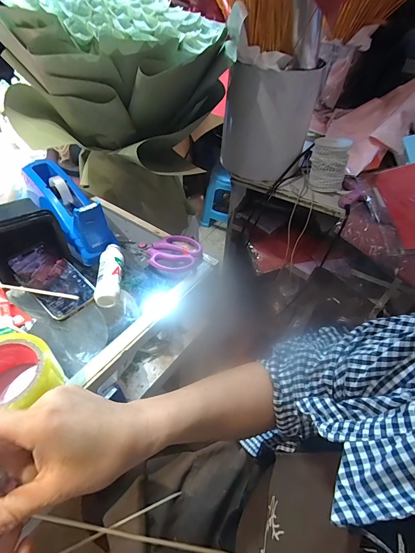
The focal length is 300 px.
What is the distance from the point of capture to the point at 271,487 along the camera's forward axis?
0.293 meters

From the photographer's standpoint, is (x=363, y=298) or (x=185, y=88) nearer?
(x=185, y=88)

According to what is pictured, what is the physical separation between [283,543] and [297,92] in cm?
81.7

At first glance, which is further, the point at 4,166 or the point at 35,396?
the point at 4,166

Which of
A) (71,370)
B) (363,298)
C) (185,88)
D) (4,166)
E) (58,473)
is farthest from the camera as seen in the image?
(363,298)

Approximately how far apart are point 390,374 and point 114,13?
2.202 ft

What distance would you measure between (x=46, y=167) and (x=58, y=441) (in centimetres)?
51.8

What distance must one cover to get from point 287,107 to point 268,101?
60 millimetres

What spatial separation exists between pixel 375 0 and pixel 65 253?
3.158ft

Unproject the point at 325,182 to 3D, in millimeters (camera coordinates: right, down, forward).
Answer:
(306, -243, 773)

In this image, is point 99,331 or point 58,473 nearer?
point 58,473

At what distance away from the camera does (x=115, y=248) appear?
502 mm

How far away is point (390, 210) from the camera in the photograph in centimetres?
72.5

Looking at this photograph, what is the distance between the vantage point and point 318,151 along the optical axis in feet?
2.469

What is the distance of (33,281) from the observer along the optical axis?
451mm

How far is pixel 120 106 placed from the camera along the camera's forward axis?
538 mm

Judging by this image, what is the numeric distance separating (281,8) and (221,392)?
0.729m

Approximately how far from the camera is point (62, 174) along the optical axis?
1.785ft

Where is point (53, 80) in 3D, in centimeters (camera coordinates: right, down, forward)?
(-25.9, -33.0, 50.2)

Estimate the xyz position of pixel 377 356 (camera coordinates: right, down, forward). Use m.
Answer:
(0.146, 0.068, 0.256)

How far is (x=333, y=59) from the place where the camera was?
0.980 meters

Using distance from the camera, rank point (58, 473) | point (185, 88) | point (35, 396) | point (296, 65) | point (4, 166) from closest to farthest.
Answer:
1. point (58, 473)
2. point (35, 396)
3. point (185, 88)
4. point (296, 65)
5. point (4, 166)

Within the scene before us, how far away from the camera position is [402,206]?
0.728 metres
